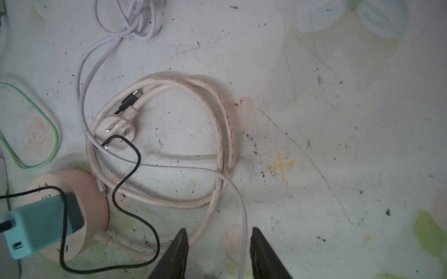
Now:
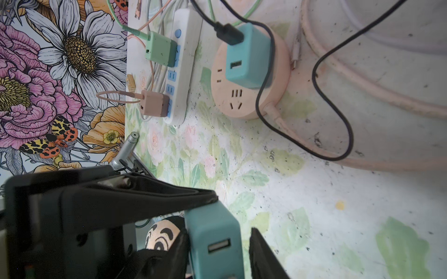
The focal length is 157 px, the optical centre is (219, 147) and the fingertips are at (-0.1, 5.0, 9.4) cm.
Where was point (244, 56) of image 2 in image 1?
[21, 237]
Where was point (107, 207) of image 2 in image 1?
out of view
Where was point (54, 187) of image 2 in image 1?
out of view
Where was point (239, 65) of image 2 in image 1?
[21, 246]
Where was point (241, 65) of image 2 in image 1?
[22, 245]
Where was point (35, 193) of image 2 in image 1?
out of view
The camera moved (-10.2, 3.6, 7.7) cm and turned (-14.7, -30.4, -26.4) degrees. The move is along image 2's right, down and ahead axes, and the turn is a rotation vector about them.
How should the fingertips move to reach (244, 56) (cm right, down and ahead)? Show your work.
Same point in image 1: (21, 237)
Lens distortion: small
With the camera's turn undone = (21, 237) rotated by (14.7, 30.4, 26.4) degrees = (156, 124)
Shift in x = 156 - 244 = -88 px
Pixels from centre = 156 - 219 = -63 px
Depth = (focal length · move right - pixels from centre · move ahead) / shift = (157 · (-10.2) - (-63) · 7.7) / (-88) = (-1601.4 - (-485.1)) / (-88) = -1116.3 / (-88) = 12.7 cm
Right of the camera ≈ 2.0 cm
Down from the camera ≈ -6.9 cm
From the fingertips = (right, down, depth) - fingertips = (2.0, -6.9, 12.7) - (-0.1, 5.0, 9.4) = (2.1, -11.9, 3.3) cm
Between the fingers? no
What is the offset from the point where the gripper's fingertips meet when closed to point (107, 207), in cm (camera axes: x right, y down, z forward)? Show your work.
Same point in image 1: out of view, so can't triangulate
Estimated depth ≈ 8.2 cm
Right of the camera ≈ -5.8 cm
Down from the camera ≈ 2.9 cm
From the fingertips = (right, down, depth) - fingertips = (-5.8, 2.9, 8.2) - (-0.1, 5.0, 9.4) = (-5.7, -2.1, -1.2) cm
Between the fingers? no
